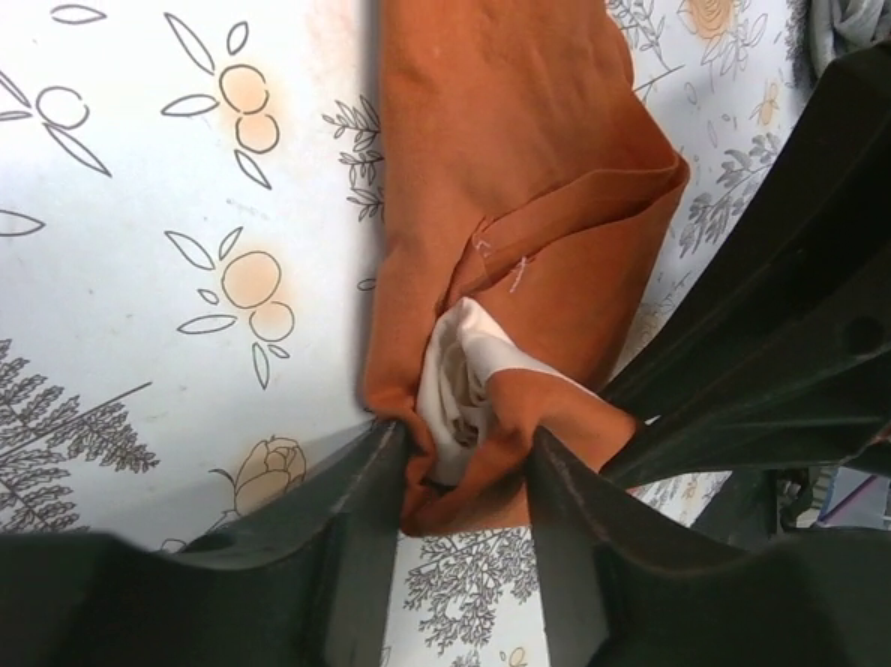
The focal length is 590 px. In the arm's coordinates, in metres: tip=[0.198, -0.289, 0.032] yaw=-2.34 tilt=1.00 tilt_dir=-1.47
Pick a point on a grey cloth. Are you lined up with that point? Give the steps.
Grey cloth: pixel (845, 26)
Spot straight below the gripper: (462, 436)
Offset right in the picture: about 0.231 m
Offset up in the picture: about 0.151 m
Picture right, in the arm's axes = (cos(yaw), sin(yaw)) = (cos(-2.34), sin(-2.34)) = (-0.696, -0.718)
Picture up, in the arm's axes = (-sin(yaw), cos(yaw)) = (0.718, -0.696)
Move = offset right * picture right + offset up * picture up = 0.231 * (-0.696, -0.718) + 0.151 * (0.718, -0.696) = (-0.052, -0.271) m
Target = tip + move = (0.198, -0.289) + (-0.052, -0.271) = (0.146, -0.560) m
Length of the move = sqrt((-0.052)^2 + (-0.271)^2) = 0.276 m
Lined up (within 0.02 m)? 0.276 >= 0.02, so no
